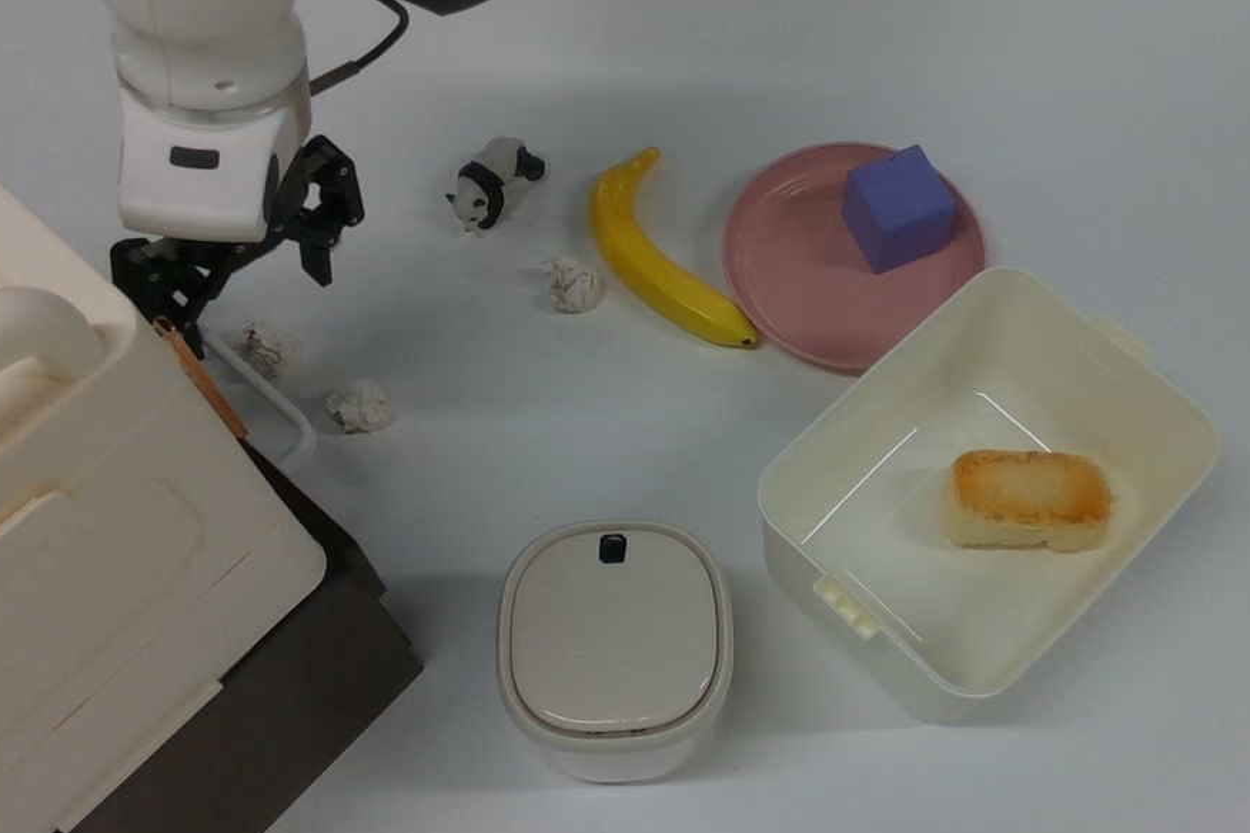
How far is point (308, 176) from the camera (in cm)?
73.1
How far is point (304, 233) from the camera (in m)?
0.745
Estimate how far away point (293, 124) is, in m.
0.622
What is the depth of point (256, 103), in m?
0.598
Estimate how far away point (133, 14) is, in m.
0.542
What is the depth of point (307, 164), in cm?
73.3
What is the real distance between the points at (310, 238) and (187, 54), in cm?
20.0
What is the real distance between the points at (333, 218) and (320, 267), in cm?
3.7
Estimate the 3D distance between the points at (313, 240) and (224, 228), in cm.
16.3
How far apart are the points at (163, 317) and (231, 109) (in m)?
0.167
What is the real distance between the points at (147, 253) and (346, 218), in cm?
12.8
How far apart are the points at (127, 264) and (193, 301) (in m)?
0.048
